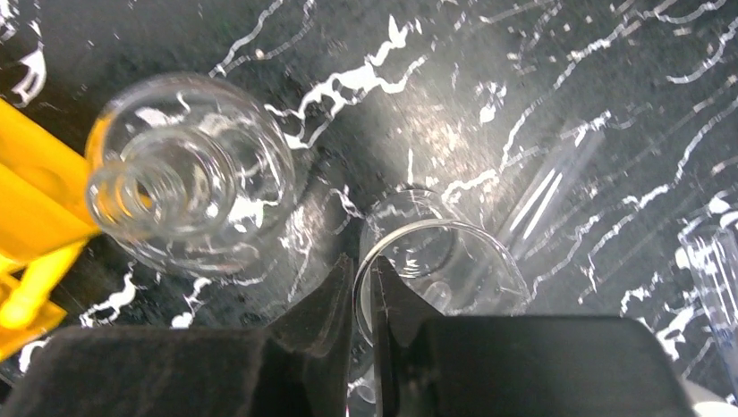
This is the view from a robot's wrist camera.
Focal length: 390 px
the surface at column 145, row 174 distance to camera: 113 mm
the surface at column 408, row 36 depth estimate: 181 mm
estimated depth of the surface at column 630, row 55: 183 mm
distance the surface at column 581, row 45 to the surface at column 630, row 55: 24 mm
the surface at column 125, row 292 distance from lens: 205 mm
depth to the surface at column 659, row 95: 187 mm
